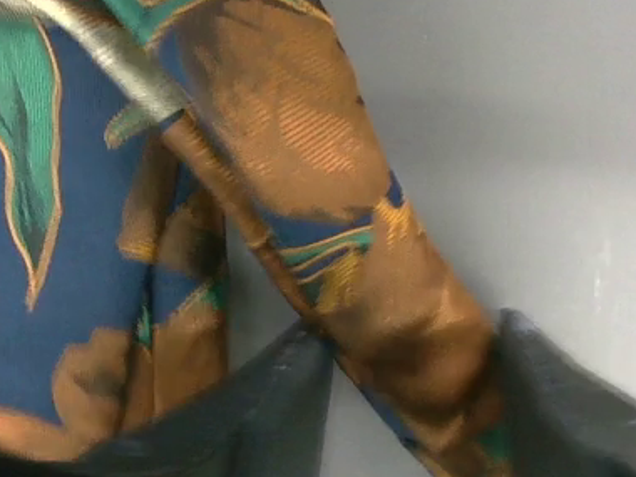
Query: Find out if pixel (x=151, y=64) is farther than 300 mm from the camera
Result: no
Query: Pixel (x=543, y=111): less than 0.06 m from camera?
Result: no
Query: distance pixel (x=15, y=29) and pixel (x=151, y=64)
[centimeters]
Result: 3.9 cm
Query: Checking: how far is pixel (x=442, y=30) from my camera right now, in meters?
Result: 0.141 m
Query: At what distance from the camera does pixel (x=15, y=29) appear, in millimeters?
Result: 128 mm
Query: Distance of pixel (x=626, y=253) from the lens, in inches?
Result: 5.7 in
